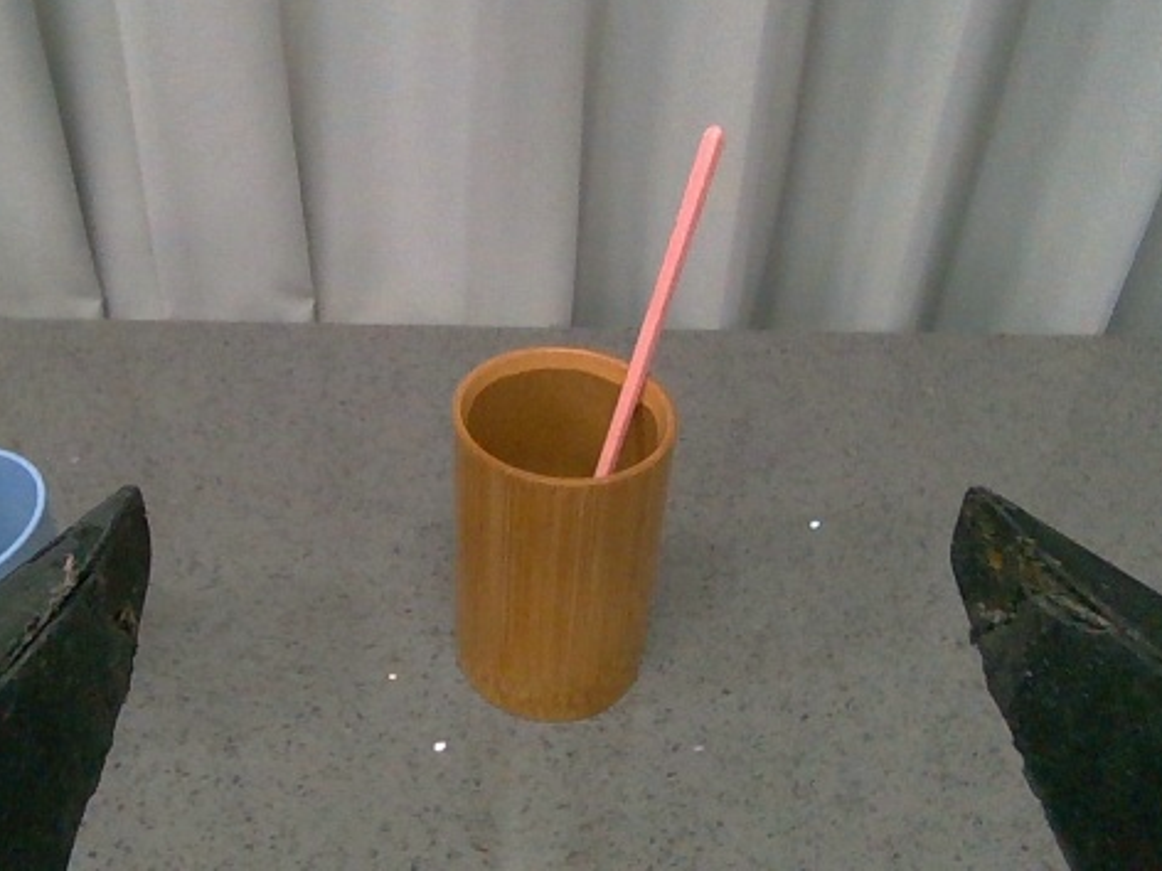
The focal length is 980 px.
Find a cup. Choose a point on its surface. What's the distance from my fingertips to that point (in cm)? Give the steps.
Where the fingertips would meet: at (527, 512), depth ≈ 10.0 cm
Cup: at (557, 544), depth ≈ 34.4 cm
Forward = object depth − fingertip depth = 34.4 − 10.0 = 24.4 cm
Right of the fingertips ≈ 3.0 cm
Down from the fingertips ≈ 6.6 cm
Total distance = √(forward² + right² + down²) = √(24.4² + 3.0² + 6.6²) = 25.5 cm
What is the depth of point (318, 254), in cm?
65.4
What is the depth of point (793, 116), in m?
0.628
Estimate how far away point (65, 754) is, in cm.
8.2
